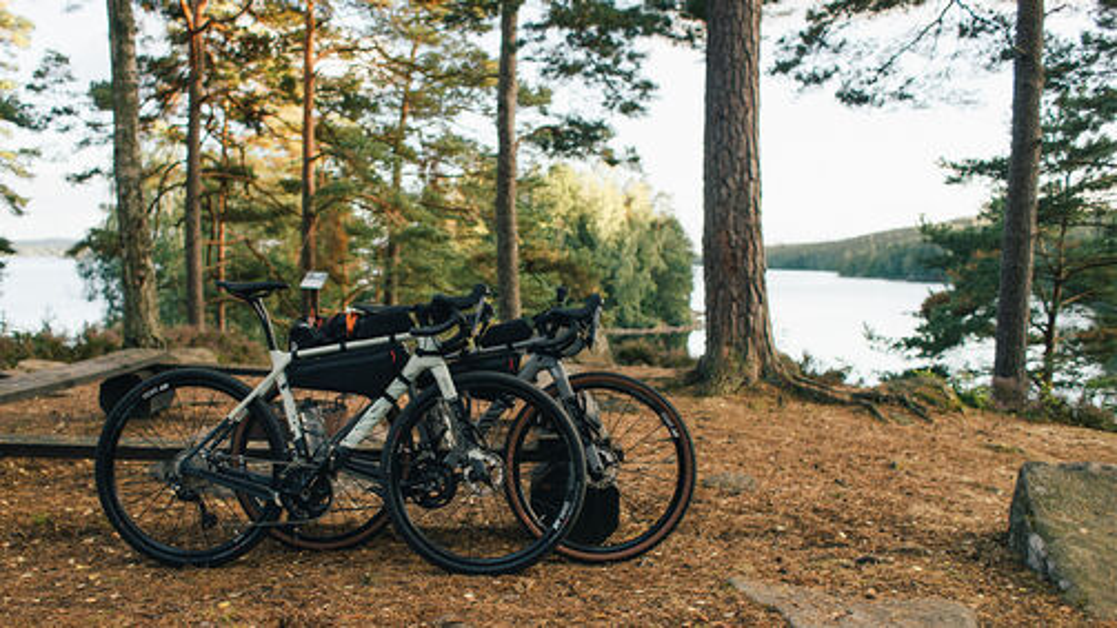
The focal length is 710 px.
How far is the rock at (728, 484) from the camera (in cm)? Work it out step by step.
Edge pixels: (701, 480), (756, 485)
Physical size ~ 33.6 cm
Size in pixels = sqrt((756 - 701)**2 + (485 - 480)**2) = 55 px
Distance = focal length * physical size / size in pixels = 710 * 33.6 / 55 = 433.7 cm
